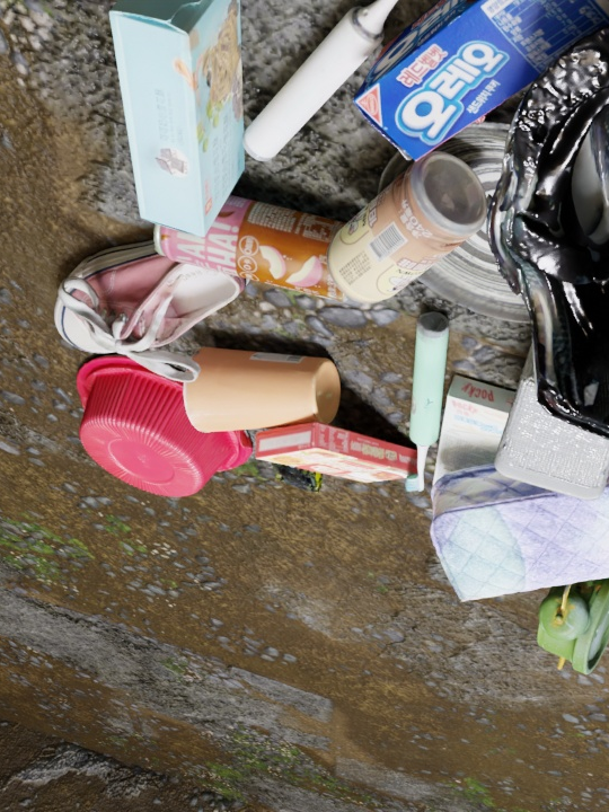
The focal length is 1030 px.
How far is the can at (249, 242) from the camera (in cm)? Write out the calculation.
Edges: (155, 248), (343, 295)
True size ≈ 14.2 cm
Size in pixels = √((343 − 155)² + (295 − 248)²) = 194 px
Distance = focal length × true size ÷ size in pixels = 1030 × 14.2 ÷ 194 = 75.4 cm
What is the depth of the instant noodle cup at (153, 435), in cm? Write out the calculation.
Edges: (88, 360), (232, 468)
True size ≈ 18.4 cm
Size in pixels = √((232 − 88)² + (468 − 360)²) = 180 px
Distance = focal length × true size ÷ size in pixels = 1030 × 18.4 ÷ 180 = 105.3 cm
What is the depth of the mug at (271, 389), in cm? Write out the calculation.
Edges: (182, 391), (341, 391)
True size ≈ 14.1 cm
Size in pixels = 341 − 182 = 159 px
Distance = focal length × true size ÷ size in pixels = 1030 × 14.1 ÷ 159 = 91.3 cm
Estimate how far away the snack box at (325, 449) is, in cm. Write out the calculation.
Edges: (256, 434), (415, 468)
True size ≈ 14.9 cm
Size in pixels = √((415 − 256)² + (468 − 434)²) = 163 px
Distance = focal length × true size ÷ size in pixels = 1030 × 14.9 ÷ 163 = 94.2 cm
